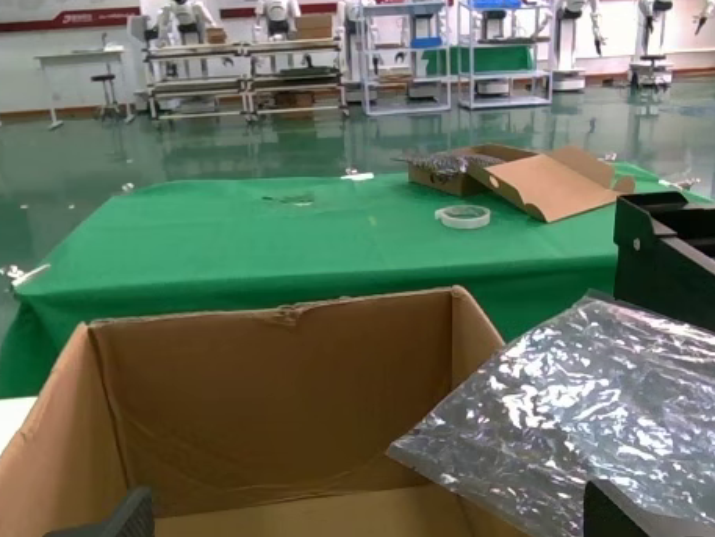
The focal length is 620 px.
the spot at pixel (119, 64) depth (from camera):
6.55 metres
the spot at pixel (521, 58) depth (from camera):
6.14 metres
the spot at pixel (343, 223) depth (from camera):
1.10 metres
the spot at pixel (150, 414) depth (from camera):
0.40 metres
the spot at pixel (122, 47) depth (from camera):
6.46 metres
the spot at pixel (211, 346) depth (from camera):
0.39 metres
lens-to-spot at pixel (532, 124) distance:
5.43 metres
